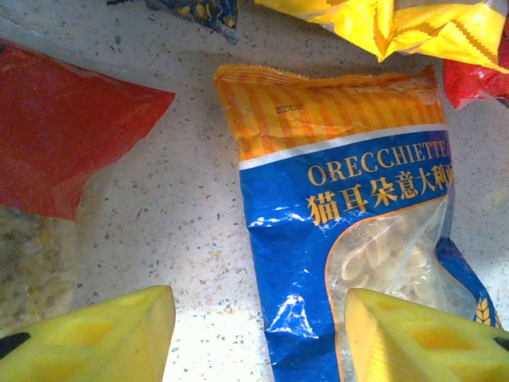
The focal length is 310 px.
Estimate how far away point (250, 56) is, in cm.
22.1
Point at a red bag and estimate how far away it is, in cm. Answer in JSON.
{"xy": [71, 118], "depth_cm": 13.5}
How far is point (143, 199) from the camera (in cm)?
18.3
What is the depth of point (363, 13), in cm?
14.9
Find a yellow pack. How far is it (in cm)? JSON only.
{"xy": [462, 29], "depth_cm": 16.8}
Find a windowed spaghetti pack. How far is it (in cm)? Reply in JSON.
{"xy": [347, 178], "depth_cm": 17.3}
